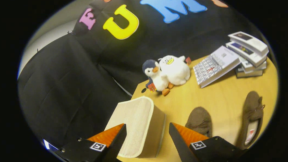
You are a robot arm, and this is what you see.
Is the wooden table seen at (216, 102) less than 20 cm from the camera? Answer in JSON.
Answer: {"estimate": false}
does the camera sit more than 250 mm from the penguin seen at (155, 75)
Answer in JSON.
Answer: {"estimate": true}
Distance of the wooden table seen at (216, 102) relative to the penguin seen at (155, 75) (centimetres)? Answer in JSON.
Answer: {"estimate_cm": 34}
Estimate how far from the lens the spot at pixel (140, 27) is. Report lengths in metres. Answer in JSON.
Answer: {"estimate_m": 0.51}
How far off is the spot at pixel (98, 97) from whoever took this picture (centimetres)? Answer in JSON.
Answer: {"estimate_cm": 89}
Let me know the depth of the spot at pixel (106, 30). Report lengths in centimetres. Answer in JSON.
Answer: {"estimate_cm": 61}
